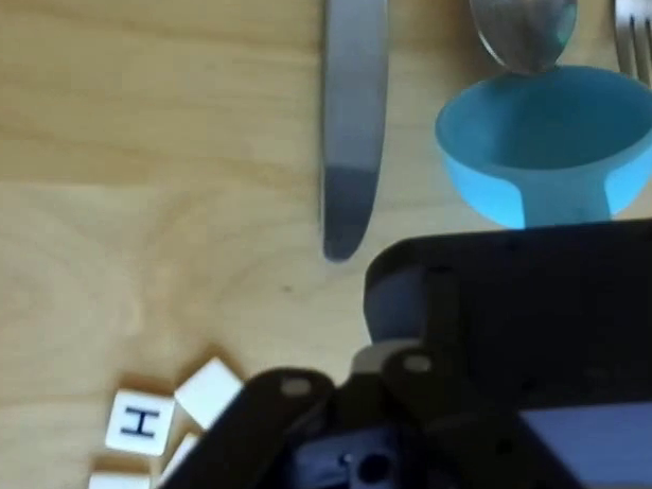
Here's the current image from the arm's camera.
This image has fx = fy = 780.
The knife at 353,62 appears at a camera distance of 27 centimetres.
Measured from the camera, the point at 119,425 is 27 centimetres away.
The real-world distance between the point at 216,484 and the blue scoop at 549,132 is approximately 16 centimetres.
